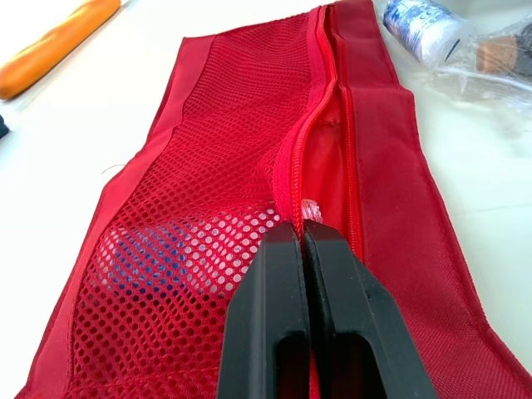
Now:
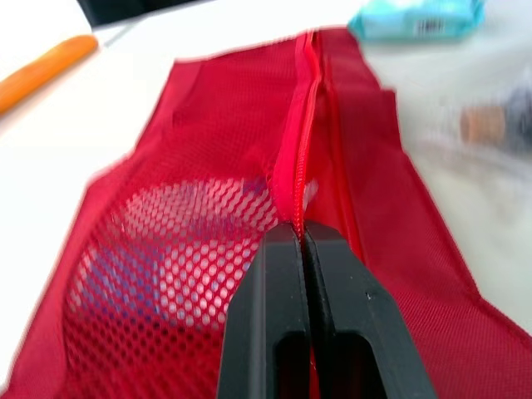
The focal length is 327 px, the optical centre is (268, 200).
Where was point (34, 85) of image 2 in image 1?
[68, 45]
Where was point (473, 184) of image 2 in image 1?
[484, 106]
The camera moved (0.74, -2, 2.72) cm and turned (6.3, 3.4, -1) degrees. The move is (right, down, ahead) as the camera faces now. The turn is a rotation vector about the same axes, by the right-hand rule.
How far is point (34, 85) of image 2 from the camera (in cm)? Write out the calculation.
Match in image 1: (68, 45)
Lens distortion: too large to triangulate
Depth by eye ≈ 41.4 cm
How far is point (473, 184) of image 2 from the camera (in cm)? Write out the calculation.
Match in image 1: (484, 106)
Lens distortion: small
Without the rotation = (484, 106) rotated by (-6.3, -3.4, 1) degrees = (454, 150)
Disparity in y = 150 - 184 = -34 px
Pixels from centre = 150 - 200 = -50 px
Depth = (focal length * move down - pixels from centre * move ahead) / disparity = (327 * (-2) - (-50) * 2.72) / (-34) = (-654 - (-136)) / (-34) = -518 / (-34) = 15.2 cm
